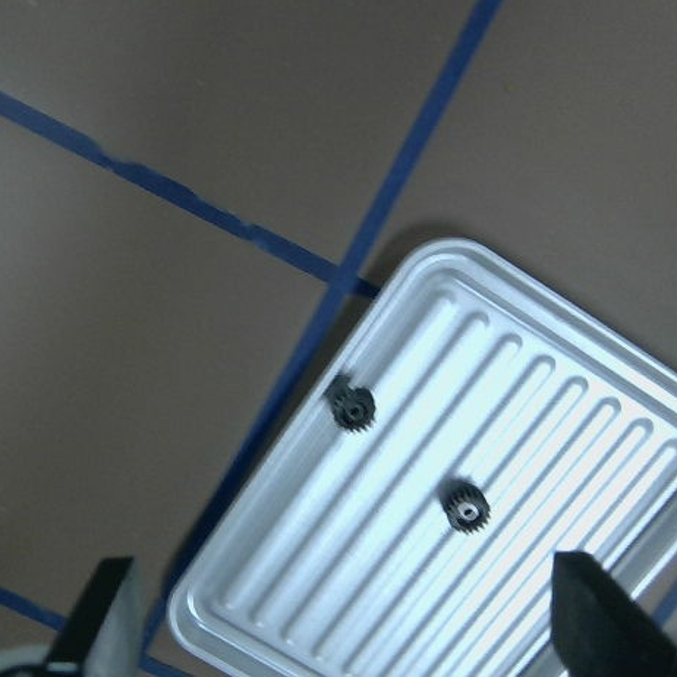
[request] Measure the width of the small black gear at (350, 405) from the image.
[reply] 28 millimetres
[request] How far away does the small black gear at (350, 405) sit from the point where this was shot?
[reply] 330 millimetres
